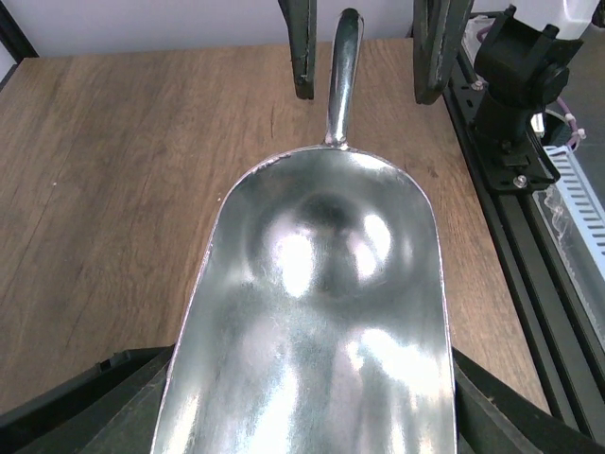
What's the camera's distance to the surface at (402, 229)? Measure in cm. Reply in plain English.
The distance between the lens and the surface at (402, 229) is 10.5 cm.
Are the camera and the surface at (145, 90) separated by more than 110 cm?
no
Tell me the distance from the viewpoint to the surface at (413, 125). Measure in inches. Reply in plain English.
Relative to the camera, the surface at (413, 125) sits at a depth of 20.1 in.
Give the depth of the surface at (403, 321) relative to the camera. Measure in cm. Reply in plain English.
The camera sees the surface at (403, 321) at a depth of 9.3 cm.
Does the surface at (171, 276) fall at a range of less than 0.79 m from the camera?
yes
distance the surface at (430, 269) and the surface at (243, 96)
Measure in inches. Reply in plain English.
Measured point to point, the surface at (430, 269) and the surface at (243, 96) are 20.8 in apart.
